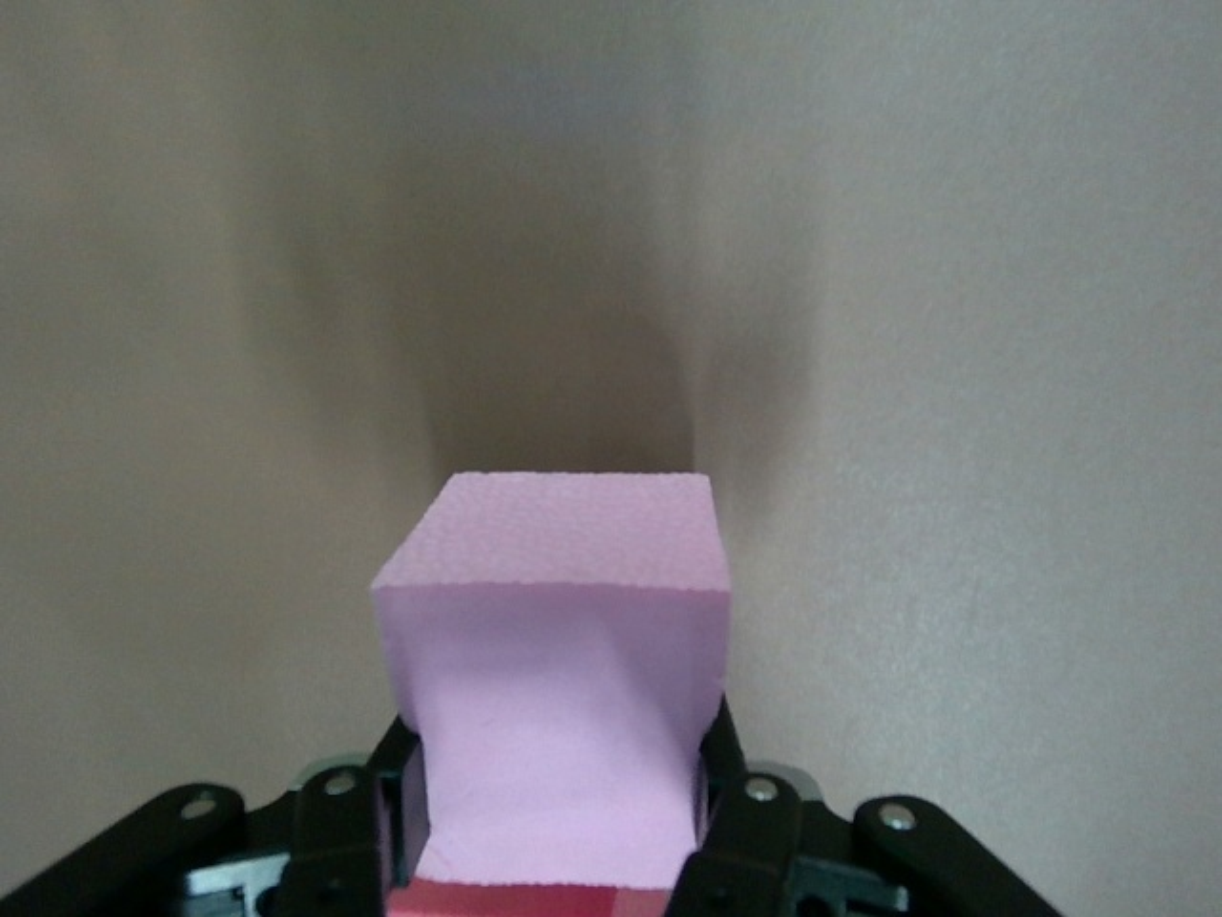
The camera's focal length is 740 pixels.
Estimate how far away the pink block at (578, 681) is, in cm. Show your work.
Real size ≈ 5.7 cm
Edges: (392, 681), (722, 681)
Size in the image = 722 - 392 = 330 px
Depth = focal length · real size / size in the image = 740 · 5.7 / 330 = 12.8 cm
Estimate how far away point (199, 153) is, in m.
0.193
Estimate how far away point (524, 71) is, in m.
0.173
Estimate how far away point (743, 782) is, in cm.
11.8
